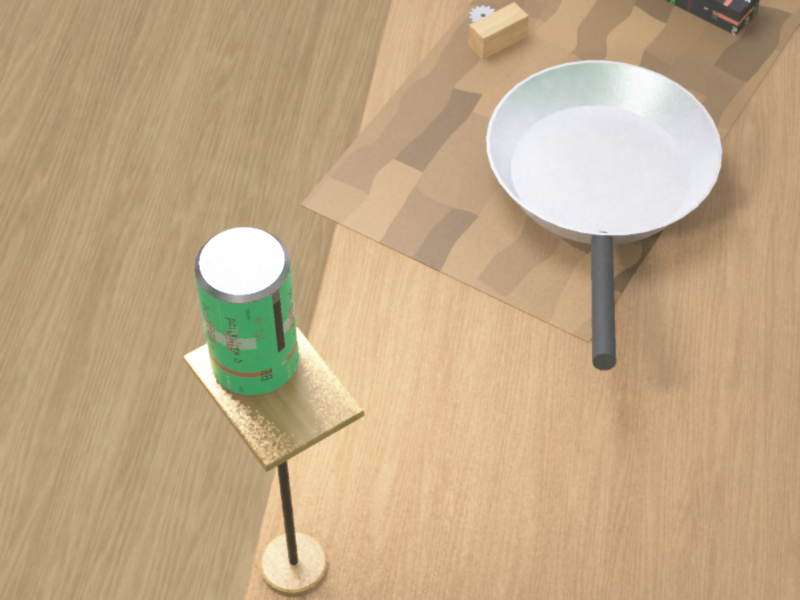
Prompt: In this image, is the can @ (248, 310) over 0.6 m away from the camera? Write 1 for yes and 0 for no.
Response: 1

Prompt: Could you check if the pan @ (603, 163) is closer to the camera than 1 m? Write 1 for yes and 0 for no.
Response: 0

Prompt: Guess how far the point at (200, 253) is from the lens. A rough figure will do.
Response: approx. 1.1 m

Prompt: How much distance lies between the can @ (248, 310) and the pan @ (603, 163), point to point? A rough figure will do.
Response: approx. 0.7 m

Prompt: Work out how far the point at (537, 193) is from the camera's viewpoint. A rough figure will do.
Response: approx. 1.7 m

Prompt: What is the depth value of the block @ (498, 30)? A rough figure will do.
Response: approx. 1.8 m

